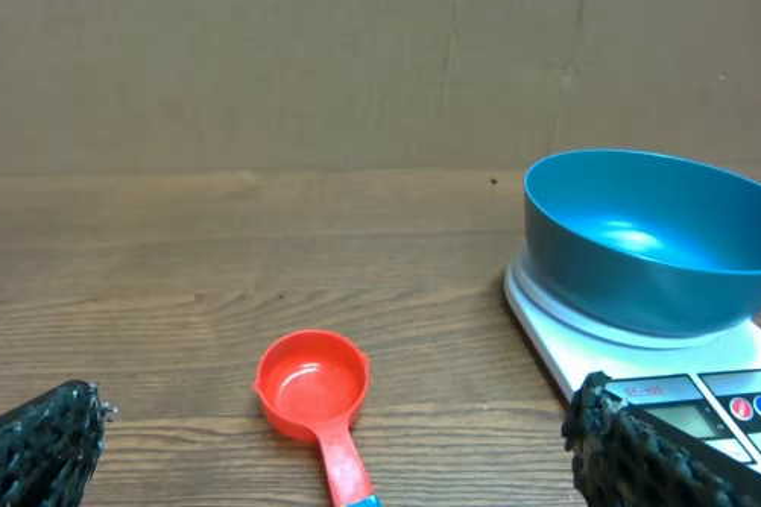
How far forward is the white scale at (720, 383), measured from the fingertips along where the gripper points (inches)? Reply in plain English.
The axial distance from the jaws to the white scale at (720, 383) is 6.0 inches.

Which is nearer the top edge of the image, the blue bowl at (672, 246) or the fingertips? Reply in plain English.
The blue bowl at (672, 246) is nearer the top of the image than the fingertips.

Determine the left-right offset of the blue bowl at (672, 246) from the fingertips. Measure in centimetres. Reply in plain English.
Lining my fingers up with the blue bowl at (672, 246) takes a sideways move of 25.4 centimetres right.

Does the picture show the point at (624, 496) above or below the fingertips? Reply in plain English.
In the picture, the point at (624, 496) is below the fingertips.

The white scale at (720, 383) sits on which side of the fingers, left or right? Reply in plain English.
Compared with the jaws, the white scale at (720, 383) is off to the right.

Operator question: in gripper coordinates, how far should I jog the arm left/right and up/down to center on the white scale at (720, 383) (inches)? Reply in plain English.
To line the gripper up with the white scale at (720, 383) in its own frame, it should move 8.9 inches right and 5.3 inches down.

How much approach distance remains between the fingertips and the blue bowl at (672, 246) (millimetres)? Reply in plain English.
The forward distance from the fingertips along the gripper's pointing direction to the blue bowl at (672, 246) is 264 millimetres.

